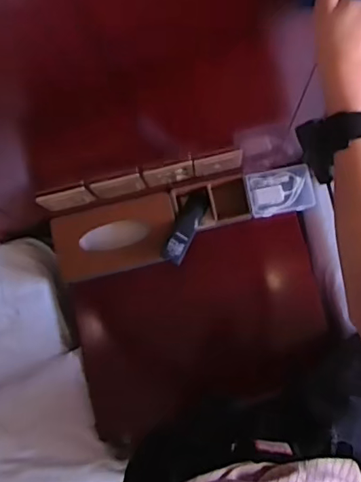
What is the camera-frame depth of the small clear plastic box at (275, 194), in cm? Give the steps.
Opposite edges: (247, 198), (313, 185)
Physical size parallel to the image plane: about 13.8 cm
Size in the image = sqrt((313 - 247)^2 + (198 - 185)^2) = 67 px
Focal length: about 530 px
Depth = focal length * physical size / size in the image = 530 * 13.8 / 67 = 109.2 cm
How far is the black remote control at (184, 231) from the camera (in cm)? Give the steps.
Opposite edges: (205, 189), (168, 260)
Physical size parallel to the image plane: about 16.0 cm
Size in the image = sqrt((205 - 168)^2 + (260 - 189)^2) = 80 px
Depth = focal length * physical size / size in the image = 530 * 16.0 / 80 = 106.0 cm
